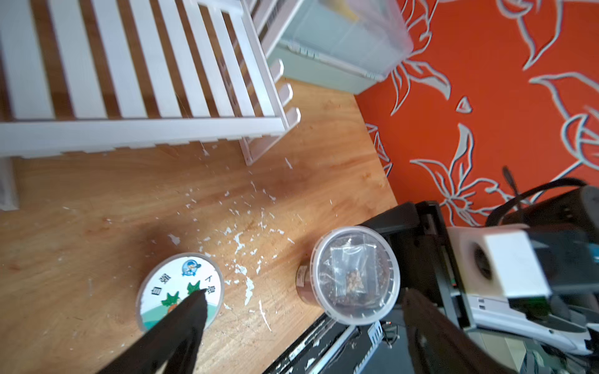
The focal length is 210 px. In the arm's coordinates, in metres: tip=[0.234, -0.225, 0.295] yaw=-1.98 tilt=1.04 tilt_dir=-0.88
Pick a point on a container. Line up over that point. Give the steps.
Container: at (186, 273)
Where the gripper would land: (186, 286)
Offset right in the image ≈ -0.018 m
Offset up in the image ≈ 0.013 m
Image right, in the arm's axes = (cos(yaw), sin(yaw)) = (cos(-1.98), sin(-1.98)) = (-0.398, -0.917)
Image up, in the arm's axes = (-sin(yaw), cos(yaw)) = (0.917, -0.398)
Move = offset right × image right + offset up × image up = -0.018 × (-0.398, -0.917) + 0.013 × (0.917, -0.398) = (0.019, 0.011) m
Goal = tip + move = (0.234, -0.225) + (0.019, 0.011) = (0.253, -0.214) m
Distance to move = √(0.019² + 0.011²) = 0.022 m
Lined up already (within 0.02 m)? 0.022 ≥ 0.02, so no
